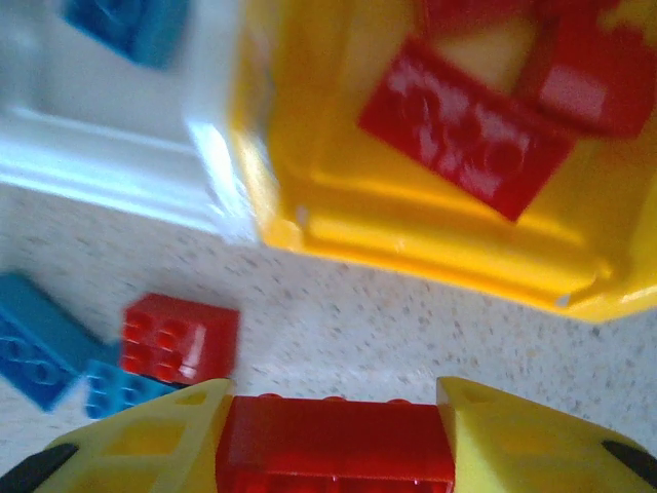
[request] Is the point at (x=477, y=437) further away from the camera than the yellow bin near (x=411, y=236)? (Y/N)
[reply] N
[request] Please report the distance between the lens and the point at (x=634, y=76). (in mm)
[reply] Approx. 117 millimetres
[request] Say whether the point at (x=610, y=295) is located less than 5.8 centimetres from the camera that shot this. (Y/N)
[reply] N
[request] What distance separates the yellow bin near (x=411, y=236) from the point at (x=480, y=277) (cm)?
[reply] Approx. 2.9 centimetres
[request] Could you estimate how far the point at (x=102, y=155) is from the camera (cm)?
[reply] Approx. 13.4 centimetres
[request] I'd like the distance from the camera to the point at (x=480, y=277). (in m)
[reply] Approx. 0.131 metres
